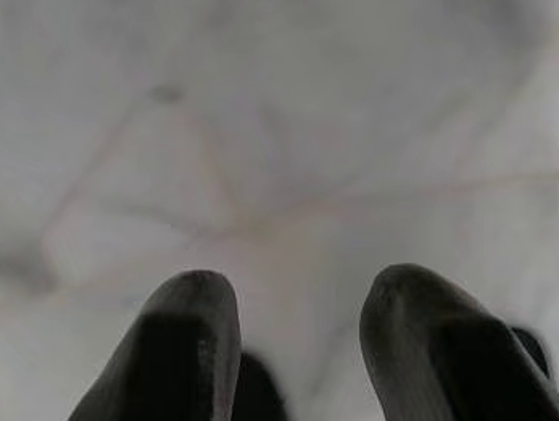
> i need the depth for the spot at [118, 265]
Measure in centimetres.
Around 67.5 centimetres.
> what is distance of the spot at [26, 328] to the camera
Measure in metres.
Around 0.669 metres.
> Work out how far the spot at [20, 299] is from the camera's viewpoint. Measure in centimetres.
Around 67.2 centimetres.
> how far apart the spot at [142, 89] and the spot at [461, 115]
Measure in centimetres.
Around 34.2 centimetres.
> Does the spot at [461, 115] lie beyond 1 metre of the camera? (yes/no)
No.
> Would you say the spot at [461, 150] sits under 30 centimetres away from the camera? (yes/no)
No.
